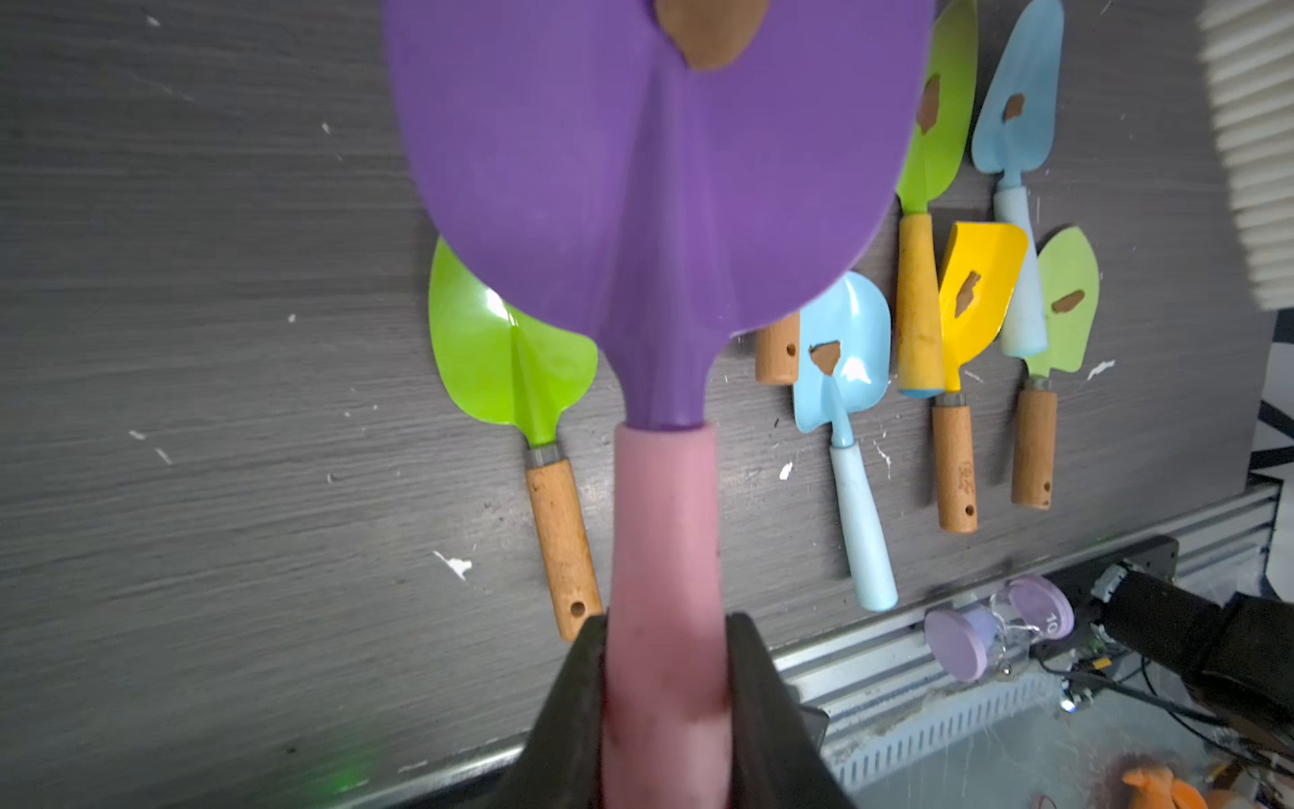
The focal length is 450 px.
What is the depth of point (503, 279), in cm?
7.2
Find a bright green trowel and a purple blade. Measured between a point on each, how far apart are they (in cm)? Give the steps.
Bright green trowel: pixel (1067, 259), depth ≈ 32.7 cm
Purple blade: pixel (658, 200), depth ≈ 6.8 cm
Offset across the image ≈ 30.1 cm
Depth offset = 32.7 - 6.8 = 25.9 cm
Distance = sqrt(offset across the image^2 + depth offset^2) = sqrt(30.1^2 + 25.9^2) = 39.7 cm
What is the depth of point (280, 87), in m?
0.170
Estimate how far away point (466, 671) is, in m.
0.231
